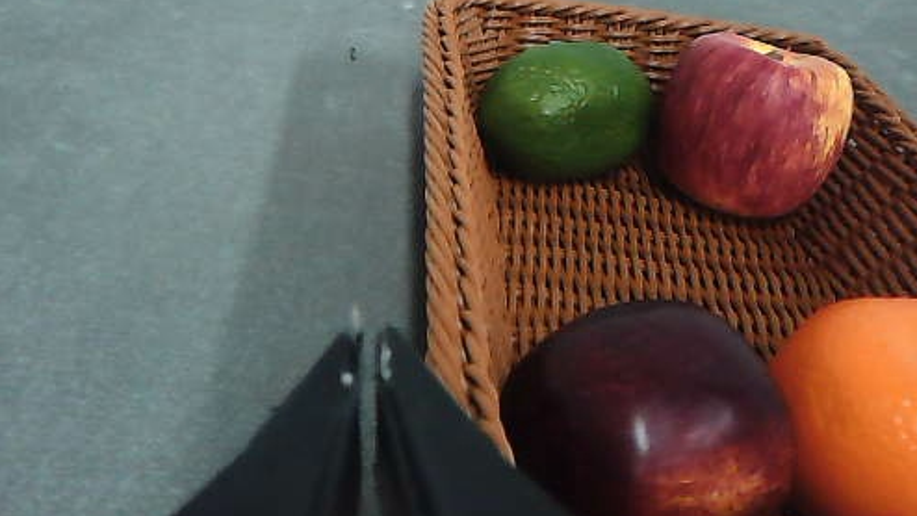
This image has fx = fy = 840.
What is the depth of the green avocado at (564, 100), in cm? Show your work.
True size: about 5.9 cm
Edge pixels: (559, 41), (572, 181)
Size in pixels = sqrt((572 - 559)^2 + (181 - 41)^2) = 141 px
Depth = focal length * true size / size in pixels = 840 * 5.9 / 141 = 35.1 cm
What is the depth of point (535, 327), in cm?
28.9
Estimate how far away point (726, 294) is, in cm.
31.8
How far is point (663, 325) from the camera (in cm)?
20.9
